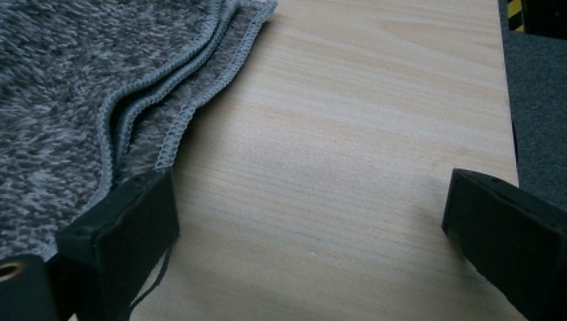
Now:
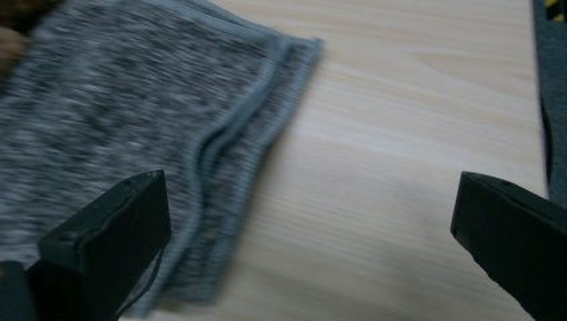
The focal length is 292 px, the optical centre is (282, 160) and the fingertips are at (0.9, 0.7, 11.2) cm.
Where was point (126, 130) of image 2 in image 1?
[32, 90]
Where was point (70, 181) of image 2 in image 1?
out of view
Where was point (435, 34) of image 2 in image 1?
[399, 2]
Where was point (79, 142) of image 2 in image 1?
out of view
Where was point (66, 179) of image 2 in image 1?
out of view
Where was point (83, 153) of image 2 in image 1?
out of view
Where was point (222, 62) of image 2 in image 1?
[157, 18]
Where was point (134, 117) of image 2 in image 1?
[42, 75]
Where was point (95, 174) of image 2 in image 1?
out of view
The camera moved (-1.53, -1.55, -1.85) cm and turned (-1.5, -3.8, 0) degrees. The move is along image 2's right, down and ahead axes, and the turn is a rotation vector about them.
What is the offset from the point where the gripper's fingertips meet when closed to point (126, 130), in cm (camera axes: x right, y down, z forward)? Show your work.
Match in image 1: (32, 90)
Lens distortion: small
Corrected for the turn = (32, 90) rotated by (1.5, 3.8, 0) degrees = (62, 86)
Shift in x = 62 - 126 = -64 px
Pixels from centre = 62 - 282 = -220 px
Depth = (focal length * move right - pixels from centre * move ahead) / shift = (292 * (-1.53) - (-220) * (-1.85)) / (-64) = (-446.76 - 407) / (-64) = -853.76 / (-64) = 13.3 cm
Right of the camera = (x - centre x) * depth / focal length = (126 - 282) * 13.3 / 292 = -7.1 cm
Down from the camera = (y - centre y) * depth / focal length = (130 - 160) * 13.3 / 292 = -1.4 cm
From the fingertips = (right, down, depth) - fingertips = (-7.1, -1.4, 13.3) - (0.9, 0.7, 11.2) = (-8.0, -2.1, 2.1) cm
Would the fingertips close on that exact spot? no
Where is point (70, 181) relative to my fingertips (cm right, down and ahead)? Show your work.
Match in image 1: out of view, so can't triangulate
Depth by eye: about 11.8 cm
Right of the camera = (x - centre x) * depth / focal length = (70 - 282) * 11.8 / 292 = -8.6 cm
Down from the camera = (y - centre y) * depth / focal length = (181 - 160) * 11.8 / 292 = 0.8 cm
From the fingertips = (right, down, depth) - fingertips = (-8.6, 0.8, 11.8) - (0.9, 0.7, 11.2) = (-9.5, 0.1, 0.6) cm
Would the fingertips close on that exact spot? no
